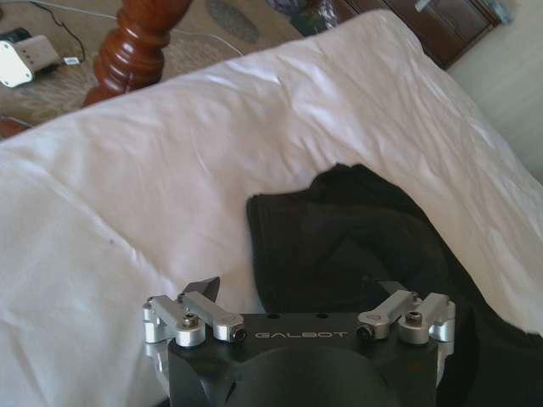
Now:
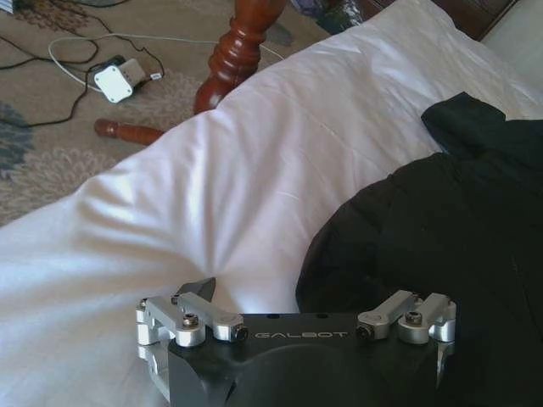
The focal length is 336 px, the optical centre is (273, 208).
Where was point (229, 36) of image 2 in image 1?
[116, 36]
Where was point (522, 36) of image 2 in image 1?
[490, 66]
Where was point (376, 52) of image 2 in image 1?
[303, 83]
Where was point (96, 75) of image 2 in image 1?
out of view
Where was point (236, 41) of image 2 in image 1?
[124, 43]
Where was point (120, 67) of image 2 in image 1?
[17, 44]
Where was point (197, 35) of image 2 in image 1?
hidden
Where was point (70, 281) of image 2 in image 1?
out of view
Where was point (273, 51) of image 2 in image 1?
[234, 47]
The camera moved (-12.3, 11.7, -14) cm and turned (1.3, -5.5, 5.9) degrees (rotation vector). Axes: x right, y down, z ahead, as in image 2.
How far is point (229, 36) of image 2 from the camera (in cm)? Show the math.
In image 1: (116, 36)
Lens distortion: small
Without the rotation = (116, 36) rotated by (-1.3, 5.5, -5.9) degrees = (140, 67)
Disparity in x = 140 - 229 = -89 px
Pixels from centre = 140 - 273 = -133 px
Depth = (focal length * move right - pixels from centre * move ahead) / disparity = (336 * (-12.3) - (-133) * (-14)) / (-89) = (-4132.8 - 1862) / (-89) = -5994.8 / (-89) = 67.4 cm
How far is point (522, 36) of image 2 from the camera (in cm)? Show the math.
In image 1: (490, 66)
Lens distortion: small
Without the rotation = (490, 66) rotated by (-1.3, 5.5, -5.9) degrees = (519, 41)
Disparity in y = 41 - 36 = 5 px, too small to triangulate
Depth by eye ~ 280.2 cm
